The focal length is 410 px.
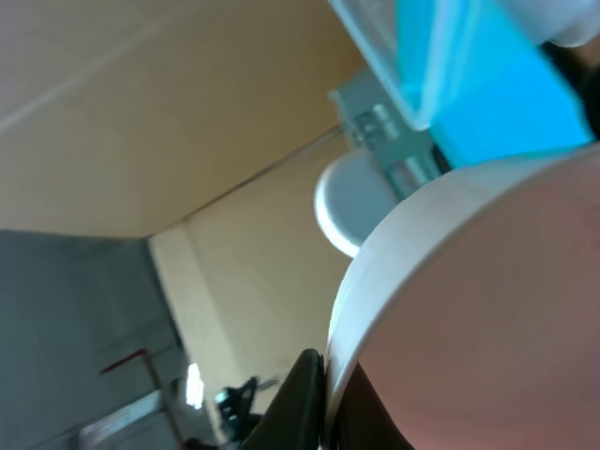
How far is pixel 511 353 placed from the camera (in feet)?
0.45

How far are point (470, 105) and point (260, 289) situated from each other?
0.94 m

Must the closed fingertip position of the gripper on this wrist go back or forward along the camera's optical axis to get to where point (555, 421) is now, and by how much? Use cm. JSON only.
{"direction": "forward", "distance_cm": 3.7}

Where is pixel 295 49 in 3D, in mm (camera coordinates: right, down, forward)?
(-7, -303, 698)

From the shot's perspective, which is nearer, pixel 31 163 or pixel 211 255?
pixel 31 163

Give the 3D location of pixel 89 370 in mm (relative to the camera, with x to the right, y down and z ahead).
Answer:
(-1165, 809, 2319)

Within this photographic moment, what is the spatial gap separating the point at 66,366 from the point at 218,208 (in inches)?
63.41

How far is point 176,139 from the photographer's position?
2.653ft

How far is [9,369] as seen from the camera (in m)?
2.06

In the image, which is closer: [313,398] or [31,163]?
[313,398]

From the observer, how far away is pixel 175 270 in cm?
132.1

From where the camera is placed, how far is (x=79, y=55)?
53.0 centimetres

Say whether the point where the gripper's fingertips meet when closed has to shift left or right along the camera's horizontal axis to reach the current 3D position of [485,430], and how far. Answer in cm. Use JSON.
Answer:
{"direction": "right", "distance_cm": 5.8}

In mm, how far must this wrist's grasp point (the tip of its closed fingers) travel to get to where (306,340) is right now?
1159

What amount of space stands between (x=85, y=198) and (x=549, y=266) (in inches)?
36.15

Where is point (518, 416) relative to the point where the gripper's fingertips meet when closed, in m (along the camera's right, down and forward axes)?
(0.070, 0.032, 0.040)

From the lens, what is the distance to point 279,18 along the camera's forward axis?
0.61 m

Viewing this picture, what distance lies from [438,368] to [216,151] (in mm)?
859

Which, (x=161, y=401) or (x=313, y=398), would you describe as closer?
(x=313, y=398)

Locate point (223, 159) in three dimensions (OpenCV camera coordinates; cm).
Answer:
(-18.1, -15.7, 98.0)

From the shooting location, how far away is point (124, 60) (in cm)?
56.5

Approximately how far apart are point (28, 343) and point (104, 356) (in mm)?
391

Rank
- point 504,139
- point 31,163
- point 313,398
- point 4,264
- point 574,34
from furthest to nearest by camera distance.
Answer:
point 4,264, point 31,163, point 504,139, point 574,34, point 313,398

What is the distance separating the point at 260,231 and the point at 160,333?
1654 millimetres

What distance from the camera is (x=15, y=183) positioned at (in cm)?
72.2

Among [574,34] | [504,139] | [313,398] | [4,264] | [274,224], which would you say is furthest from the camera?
[4,264]

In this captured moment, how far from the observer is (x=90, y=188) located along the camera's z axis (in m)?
0.84
